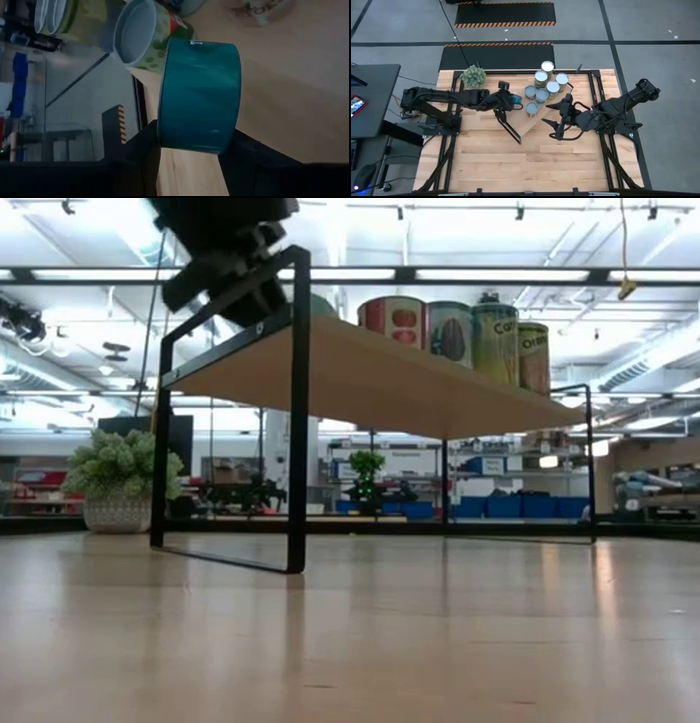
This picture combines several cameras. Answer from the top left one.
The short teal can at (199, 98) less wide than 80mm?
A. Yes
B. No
A
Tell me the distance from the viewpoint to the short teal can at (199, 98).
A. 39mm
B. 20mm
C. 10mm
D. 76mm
D
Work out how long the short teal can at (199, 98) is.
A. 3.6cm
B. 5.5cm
B
